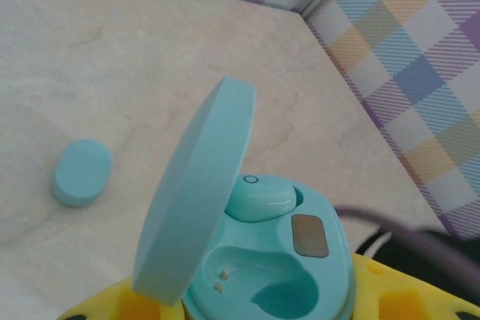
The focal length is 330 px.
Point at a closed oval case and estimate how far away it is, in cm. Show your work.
Pixel: (81, 171)
Edge pixels: (71, 206), (93, 140)
Span in pixels = √((93 − 71)² + (206 − 140)²) = 70 px
True span ≈ 6.1 cm
Distance = focal length × true span / span in pixels = 330 × 6.1 / 70 = 28.8 cm
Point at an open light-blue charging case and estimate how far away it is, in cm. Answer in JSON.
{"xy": [279, 287], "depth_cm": 7.2}
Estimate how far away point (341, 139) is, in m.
0.654
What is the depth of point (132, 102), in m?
0.385
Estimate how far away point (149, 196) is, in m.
0.336
